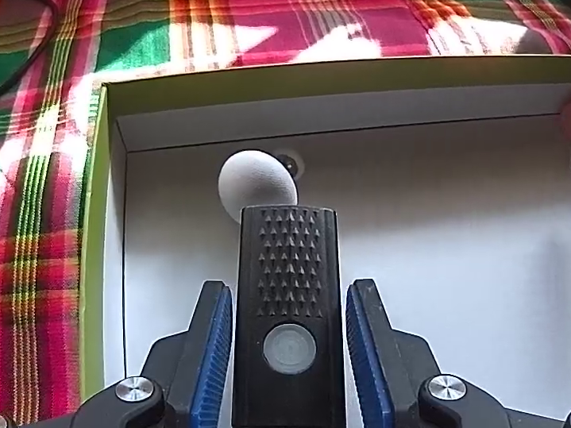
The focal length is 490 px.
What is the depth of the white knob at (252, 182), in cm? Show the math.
True size ≈ 2.2 cm
Edges: (219, 192), (287, 172)
Size in pixels = sqrt((287 - 219)^2 + (192 - 172)^2) = 71 px
Distance = focal length * true size / size in pixels = 490 * 2.2 / 71 = 15.2 cm
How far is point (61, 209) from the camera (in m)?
0.160
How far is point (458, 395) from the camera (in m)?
0.076
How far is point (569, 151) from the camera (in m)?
0.185
